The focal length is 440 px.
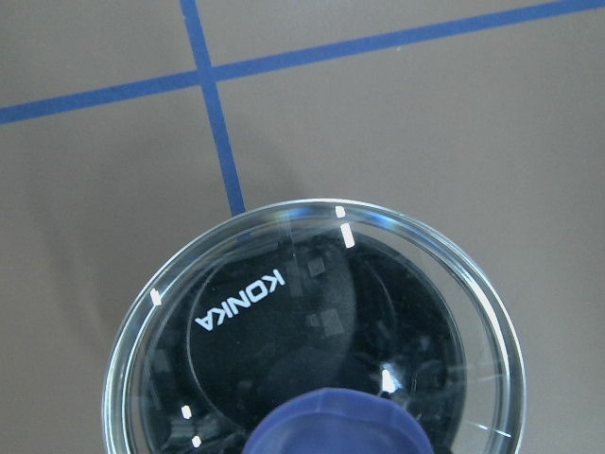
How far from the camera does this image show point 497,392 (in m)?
0.22

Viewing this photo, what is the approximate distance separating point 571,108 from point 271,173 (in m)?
0.24

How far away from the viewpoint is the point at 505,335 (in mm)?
206

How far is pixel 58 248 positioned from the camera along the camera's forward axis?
0.987 ft

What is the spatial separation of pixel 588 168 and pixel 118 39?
365 millimetres

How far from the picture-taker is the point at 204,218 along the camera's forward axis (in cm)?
31.2

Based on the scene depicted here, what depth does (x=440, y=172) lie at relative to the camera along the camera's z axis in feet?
1.09

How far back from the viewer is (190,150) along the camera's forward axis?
1.008ft

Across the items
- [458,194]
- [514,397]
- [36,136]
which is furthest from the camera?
[458,194]

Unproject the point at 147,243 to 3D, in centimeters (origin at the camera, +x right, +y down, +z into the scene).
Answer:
(-10.9, 1.0, 30.8)

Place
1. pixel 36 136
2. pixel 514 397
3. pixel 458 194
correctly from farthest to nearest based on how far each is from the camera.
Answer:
pixel 458 194, pixel 36 136, pixel 514 397

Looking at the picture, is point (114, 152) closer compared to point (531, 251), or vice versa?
point (114, 152)

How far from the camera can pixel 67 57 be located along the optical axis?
29.3 cm

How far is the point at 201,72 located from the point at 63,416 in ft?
0.86

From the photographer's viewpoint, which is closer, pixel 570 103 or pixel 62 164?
pixel 62 164

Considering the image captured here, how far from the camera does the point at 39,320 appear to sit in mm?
303

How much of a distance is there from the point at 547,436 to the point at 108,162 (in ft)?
1.32

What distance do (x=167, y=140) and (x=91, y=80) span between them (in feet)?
0.21

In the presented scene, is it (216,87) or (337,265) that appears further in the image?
(216,87)

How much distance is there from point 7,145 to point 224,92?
0.15 meters

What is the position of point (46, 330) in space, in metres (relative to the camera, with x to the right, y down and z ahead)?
(-0.178, 0.071, 0.304)

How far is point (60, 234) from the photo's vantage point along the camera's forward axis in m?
0.30

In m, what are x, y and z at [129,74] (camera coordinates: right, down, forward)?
(-0.118, -0.105, 0.298)
